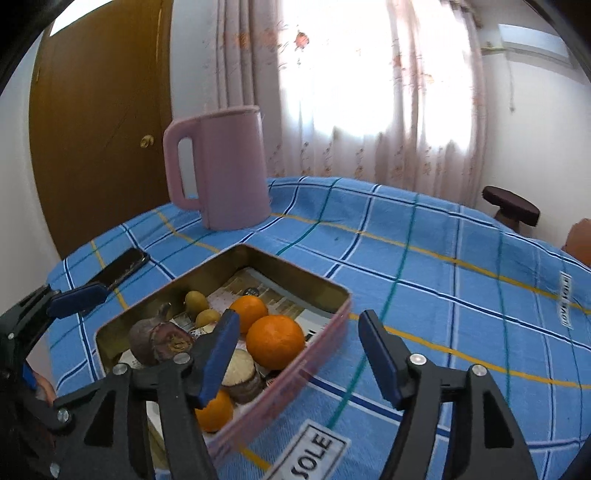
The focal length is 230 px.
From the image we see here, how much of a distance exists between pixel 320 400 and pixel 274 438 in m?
0.046

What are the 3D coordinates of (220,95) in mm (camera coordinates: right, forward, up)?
(-308, 705, 632)

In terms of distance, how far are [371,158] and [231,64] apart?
0.880m

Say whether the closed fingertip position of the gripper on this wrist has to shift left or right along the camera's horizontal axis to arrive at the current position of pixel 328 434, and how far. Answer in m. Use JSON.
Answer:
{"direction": "right", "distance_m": 0.020}

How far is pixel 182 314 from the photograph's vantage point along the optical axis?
21.7cm

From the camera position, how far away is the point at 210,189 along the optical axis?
1.174 feet

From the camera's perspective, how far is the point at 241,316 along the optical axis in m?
0.189

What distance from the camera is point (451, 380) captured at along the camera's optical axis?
6.1cm

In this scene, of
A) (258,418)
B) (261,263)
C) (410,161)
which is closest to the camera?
(258,418)

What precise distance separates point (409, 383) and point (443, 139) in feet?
6.209

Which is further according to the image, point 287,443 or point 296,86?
point 296,86

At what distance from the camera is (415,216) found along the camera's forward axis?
317 millimetres

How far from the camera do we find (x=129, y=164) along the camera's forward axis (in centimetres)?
74.5

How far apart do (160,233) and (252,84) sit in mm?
781

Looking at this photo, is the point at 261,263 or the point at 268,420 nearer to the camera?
the point at 268,420

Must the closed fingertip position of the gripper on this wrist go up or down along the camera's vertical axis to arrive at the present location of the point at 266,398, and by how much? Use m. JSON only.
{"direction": "down", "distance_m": 0.048}

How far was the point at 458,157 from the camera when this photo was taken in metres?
1.442

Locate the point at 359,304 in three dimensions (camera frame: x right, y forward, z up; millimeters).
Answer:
(64, 228, -53)

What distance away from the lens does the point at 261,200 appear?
0.401 metres

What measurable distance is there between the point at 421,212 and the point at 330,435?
323mm

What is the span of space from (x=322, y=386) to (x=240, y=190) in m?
0.321

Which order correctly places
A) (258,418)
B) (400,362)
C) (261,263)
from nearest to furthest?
(400,362), (258,418), (261,263)

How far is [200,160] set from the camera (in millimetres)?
337

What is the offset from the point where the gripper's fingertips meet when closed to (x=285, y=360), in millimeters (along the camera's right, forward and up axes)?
(-10, 25, -42)

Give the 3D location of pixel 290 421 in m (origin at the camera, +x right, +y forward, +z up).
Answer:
(-0.005, 0.130, -0.120)

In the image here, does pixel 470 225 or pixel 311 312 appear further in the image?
pixel 470 225

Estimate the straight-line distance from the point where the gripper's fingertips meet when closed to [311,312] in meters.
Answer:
0.094
